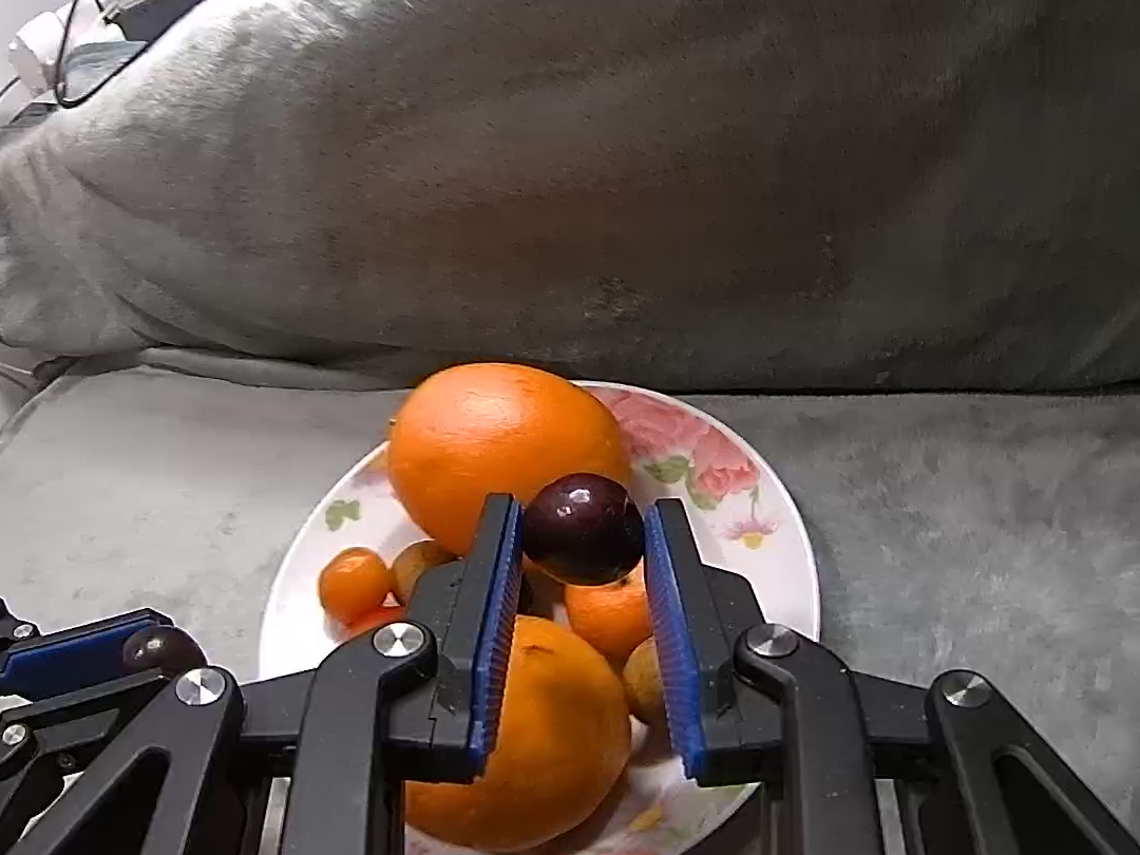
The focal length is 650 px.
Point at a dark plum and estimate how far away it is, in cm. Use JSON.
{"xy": [584, 535], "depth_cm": 11.8}
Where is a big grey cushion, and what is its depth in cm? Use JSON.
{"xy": [1112, 554], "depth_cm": 15.5}
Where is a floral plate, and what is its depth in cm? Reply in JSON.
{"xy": [748, 526], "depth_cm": 18.8}
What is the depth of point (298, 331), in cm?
31.7
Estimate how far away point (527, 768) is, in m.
0.115
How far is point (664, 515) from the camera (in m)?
0.115
